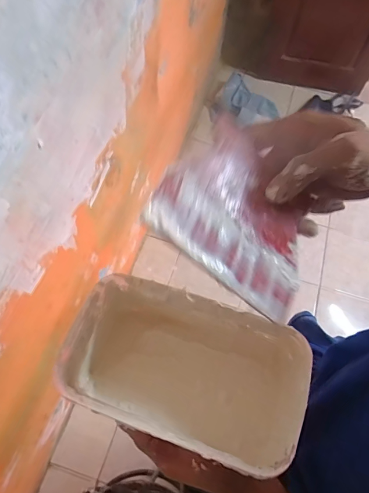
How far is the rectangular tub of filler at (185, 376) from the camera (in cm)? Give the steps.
Edges: (70, 331), (304, 414)
Physical span ≈ 20.7 cm
Apparent span = √((304 - 70)² + (414 - 331)²) = 248 px
Focal length ≈ 360 px
Distance from the camera = focal length · physical span / apparent span = 360 · 20.7 / 248 = 30.0 cm
